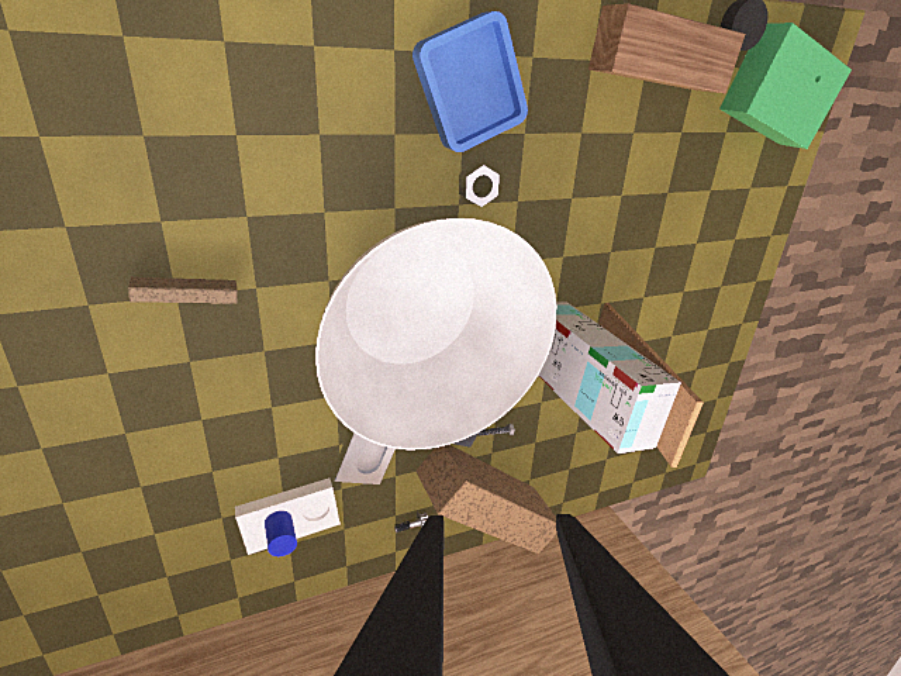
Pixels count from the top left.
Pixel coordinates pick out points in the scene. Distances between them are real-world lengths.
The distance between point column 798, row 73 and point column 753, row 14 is 6 centimetres.
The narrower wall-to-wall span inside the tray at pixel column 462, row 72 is 5 centimetres.
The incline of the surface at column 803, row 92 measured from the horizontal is 0 degrees.
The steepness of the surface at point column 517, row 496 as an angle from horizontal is 90 degrees.
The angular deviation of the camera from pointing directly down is 36 degrees.
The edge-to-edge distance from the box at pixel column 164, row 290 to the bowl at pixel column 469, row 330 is 6 centimetres.
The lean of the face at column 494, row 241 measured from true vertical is 25 degrees.
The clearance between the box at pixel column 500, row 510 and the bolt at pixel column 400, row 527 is 3 centimetres.
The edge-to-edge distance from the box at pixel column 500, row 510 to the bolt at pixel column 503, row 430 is 2 centimetres.
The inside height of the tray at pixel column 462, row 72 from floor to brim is 1 centimetre.
